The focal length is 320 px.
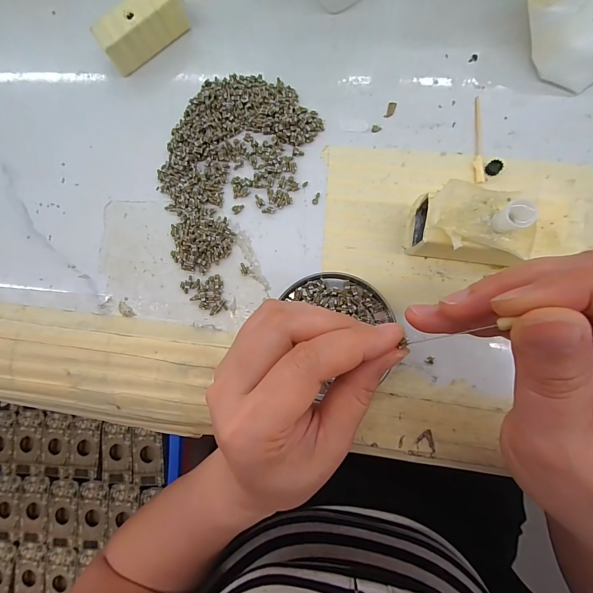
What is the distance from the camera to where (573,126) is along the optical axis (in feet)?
0.714

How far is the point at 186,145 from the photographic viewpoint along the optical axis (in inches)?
8.69

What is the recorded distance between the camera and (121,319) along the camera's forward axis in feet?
0.722

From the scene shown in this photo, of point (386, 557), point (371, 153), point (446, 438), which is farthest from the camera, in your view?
point (386, 557)

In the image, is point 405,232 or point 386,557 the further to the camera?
point 386,557

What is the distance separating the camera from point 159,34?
0.227 meters

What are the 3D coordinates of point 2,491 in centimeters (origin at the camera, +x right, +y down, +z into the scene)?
(-47.7, 31.5, 48.2)

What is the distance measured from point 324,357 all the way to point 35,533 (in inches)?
25.55

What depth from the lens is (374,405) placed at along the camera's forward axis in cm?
20.7

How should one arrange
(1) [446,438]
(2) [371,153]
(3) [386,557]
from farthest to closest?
(3) [386,557]
(2) [371,153]
(1) [446,438]

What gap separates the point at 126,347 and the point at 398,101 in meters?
0.253

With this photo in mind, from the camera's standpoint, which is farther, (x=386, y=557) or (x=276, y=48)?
(x=386, y=557)

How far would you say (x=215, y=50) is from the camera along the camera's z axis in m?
0.236

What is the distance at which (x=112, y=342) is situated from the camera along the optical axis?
21.4cm

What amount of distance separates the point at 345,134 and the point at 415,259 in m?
0.099

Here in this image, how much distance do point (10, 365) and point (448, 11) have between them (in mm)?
395

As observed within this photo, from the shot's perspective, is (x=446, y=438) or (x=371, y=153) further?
(x=371, y=153)

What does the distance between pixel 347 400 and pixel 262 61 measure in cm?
24.2

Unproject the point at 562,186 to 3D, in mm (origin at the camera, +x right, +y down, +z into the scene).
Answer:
(141, -59, 181)

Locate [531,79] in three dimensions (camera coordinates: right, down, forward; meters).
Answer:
(0.153, -0.143, 0.221)

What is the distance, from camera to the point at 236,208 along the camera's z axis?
0.221m

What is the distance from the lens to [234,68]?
232 millimetres

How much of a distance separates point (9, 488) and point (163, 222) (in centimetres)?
57.6
